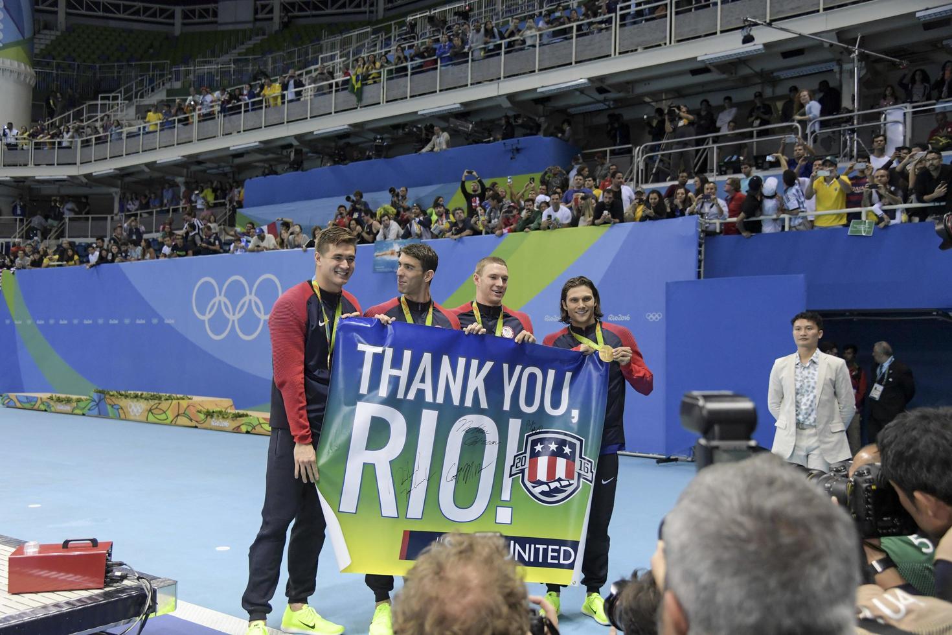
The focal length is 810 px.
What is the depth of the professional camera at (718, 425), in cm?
117.1
